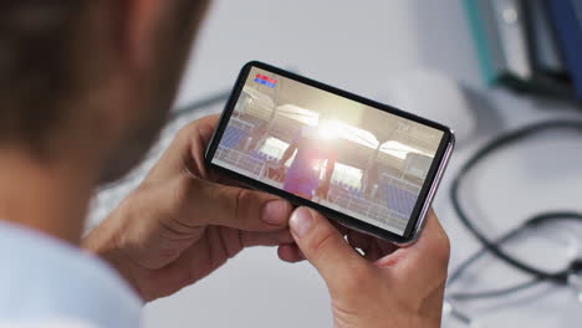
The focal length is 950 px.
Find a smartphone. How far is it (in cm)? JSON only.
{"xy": [330, 152], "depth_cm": 60.2}
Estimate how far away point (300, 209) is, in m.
0.59
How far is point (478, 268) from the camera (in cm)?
71.1
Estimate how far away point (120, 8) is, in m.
0.42
